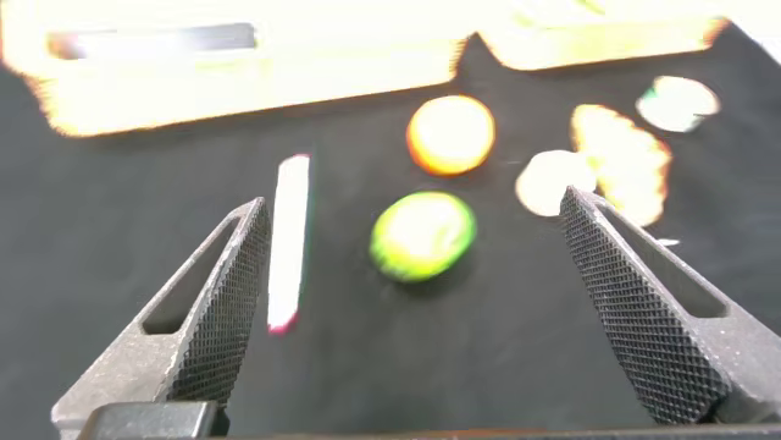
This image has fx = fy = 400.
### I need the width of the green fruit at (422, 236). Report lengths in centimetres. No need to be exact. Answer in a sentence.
The span of the green fruit at (422, 236) from edge to edge is 8 cm.

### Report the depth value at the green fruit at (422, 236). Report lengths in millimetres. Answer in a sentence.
Measured from the camera, the green fruit at (422, 236) is 287 mm away.

